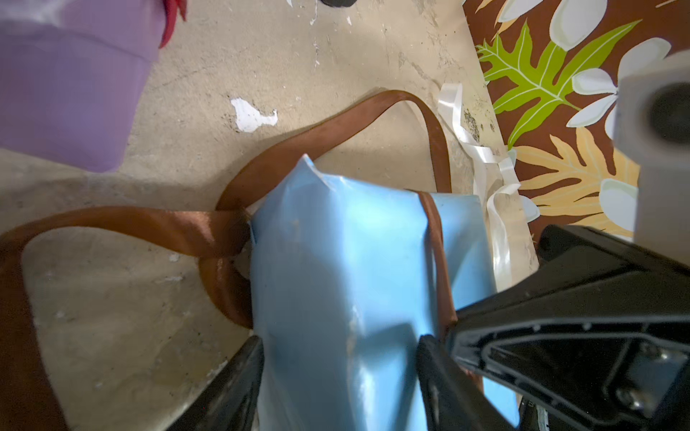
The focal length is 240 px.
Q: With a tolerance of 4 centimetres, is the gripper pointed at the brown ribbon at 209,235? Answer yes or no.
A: No
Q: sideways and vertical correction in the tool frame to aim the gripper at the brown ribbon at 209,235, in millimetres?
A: Move the gripper 67 millimetres left and 24 millimetres up.
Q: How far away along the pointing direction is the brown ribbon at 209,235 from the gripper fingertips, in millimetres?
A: Something like 41 millimetres.
